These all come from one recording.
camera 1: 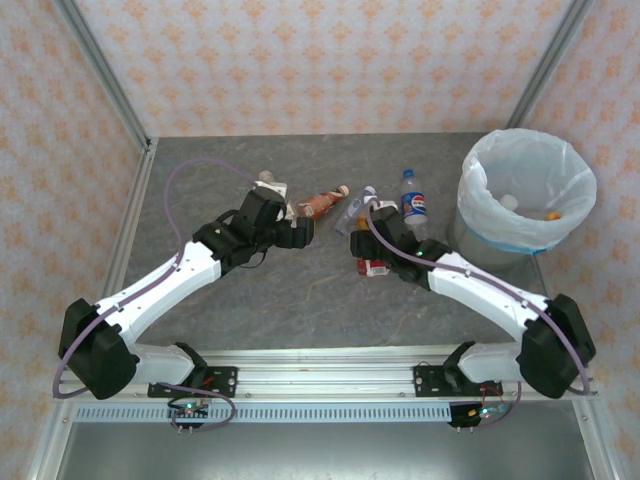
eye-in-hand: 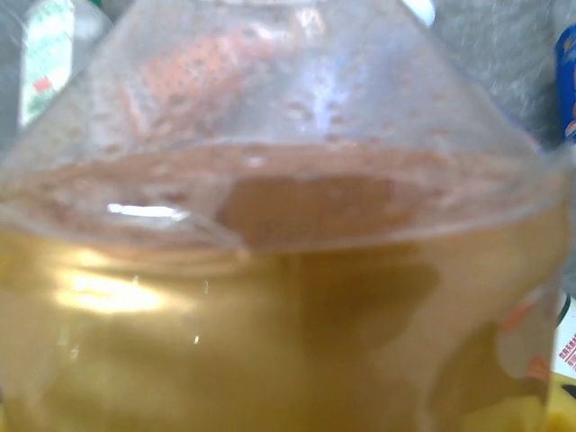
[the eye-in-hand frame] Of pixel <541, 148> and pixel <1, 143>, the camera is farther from pixel <1, 143>.
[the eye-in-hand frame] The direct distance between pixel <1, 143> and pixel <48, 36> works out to 5.1 inches.
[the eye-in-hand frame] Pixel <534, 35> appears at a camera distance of 9.8 inches.
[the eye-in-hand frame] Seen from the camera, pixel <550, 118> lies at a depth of 9.1 inches.
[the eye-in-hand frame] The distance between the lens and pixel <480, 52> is 10.0 inches.
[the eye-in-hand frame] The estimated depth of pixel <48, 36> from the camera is 10.1 inches.
